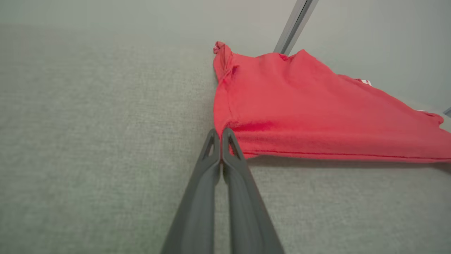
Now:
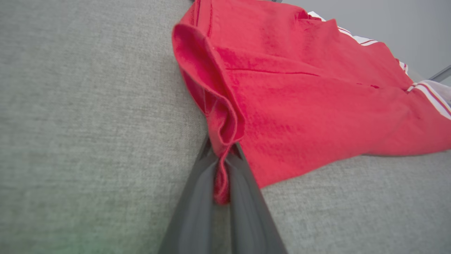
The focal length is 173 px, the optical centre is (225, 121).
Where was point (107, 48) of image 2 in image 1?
[159, 155]
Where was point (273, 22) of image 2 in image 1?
[296, 96]
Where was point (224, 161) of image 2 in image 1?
moved
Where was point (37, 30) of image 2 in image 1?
[98, 142]
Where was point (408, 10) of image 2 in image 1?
[416, 48]
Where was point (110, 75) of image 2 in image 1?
[165, 187]
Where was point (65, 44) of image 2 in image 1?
[123, 156]
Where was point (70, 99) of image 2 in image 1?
[134, 222]
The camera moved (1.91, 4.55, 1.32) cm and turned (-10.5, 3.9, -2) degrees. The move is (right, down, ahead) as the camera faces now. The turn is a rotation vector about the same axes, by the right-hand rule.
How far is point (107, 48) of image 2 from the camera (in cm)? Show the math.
Match in image 1: (159, 155)
Lens distortion: small
Corrected for the turn = (159, 155) rotated by (10.5, -3.9, 2) degrees = (146, 121)
Shift in y = 121 - 48 = 73 px
Pixels from centre = 121 - 121 = 0 px
Depth = (focal length * move down - pixels from centre * move ahead) / shift = (173 * 4.55 - 0 * 1.32) / 73 = (787.15 - 0) / 73 = 787.15 / 73 = 10.8 cm
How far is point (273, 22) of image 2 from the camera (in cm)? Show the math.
Match in image 1: (296, 96)
Lens distortion: small
Corrected for the turn = (296, 96) rotated by (10.5, -3.9, 2) degrees = (287, 66)
Shift in y = 66 - 22 = 44 px
Pixels from centre = 66 - 121 = -55 px
Depth = (focal length * move down - pixels from centre * move ahead) / shift = (173 * 4.55 - (-55) * 1.32) / 44 = (787.15 - (-72.6)) / 44 = 859.75 / 44 = 19.5 cm
